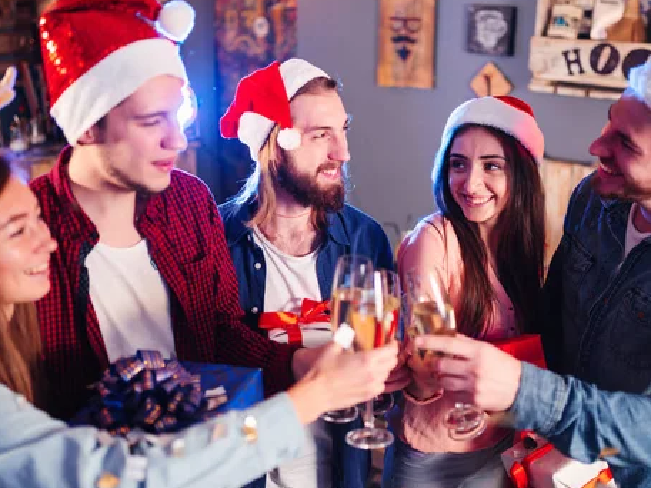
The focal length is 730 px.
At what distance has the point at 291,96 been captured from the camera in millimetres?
2176

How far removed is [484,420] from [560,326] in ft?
1.49

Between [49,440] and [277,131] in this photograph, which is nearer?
[49,440]

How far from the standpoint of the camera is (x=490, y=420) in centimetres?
184

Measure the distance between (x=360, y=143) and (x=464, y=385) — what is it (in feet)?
11.4

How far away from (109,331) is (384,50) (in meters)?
3.32

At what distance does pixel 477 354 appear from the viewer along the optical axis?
1.36 meters

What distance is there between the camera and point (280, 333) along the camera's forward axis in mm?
1964

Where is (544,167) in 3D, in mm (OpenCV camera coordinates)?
(1197, -417, 3967)

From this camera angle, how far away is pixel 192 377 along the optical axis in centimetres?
132

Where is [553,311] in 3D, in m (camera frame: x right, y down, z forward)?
(0.61, 0.18, 1.95)

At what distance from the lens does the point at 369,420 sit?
5.06 feet

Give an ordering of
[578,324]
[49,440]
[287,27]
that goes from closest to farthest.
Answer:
[49,440] < [578,324] < [287,27]

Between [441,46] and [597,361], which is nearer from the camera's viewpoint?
[597,361]

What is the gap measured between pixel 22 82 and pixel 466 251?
4120 millimetres

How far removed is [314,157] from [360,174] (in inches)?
105

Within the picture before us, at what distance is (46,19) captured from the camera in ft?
4.96

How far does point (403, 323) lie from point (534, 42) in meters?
2.66

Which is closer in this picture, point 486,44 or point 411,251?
point 411,251

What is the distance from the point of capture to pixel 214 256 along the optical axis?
1753mm

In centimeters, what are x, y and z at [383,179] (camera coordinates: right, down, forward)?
(37, -42, 469)

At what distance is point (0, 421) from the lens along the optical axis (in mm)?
1086

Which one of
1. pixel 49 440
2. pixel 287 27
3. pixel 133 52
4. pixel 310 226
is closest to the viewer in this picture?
pixel 49 440
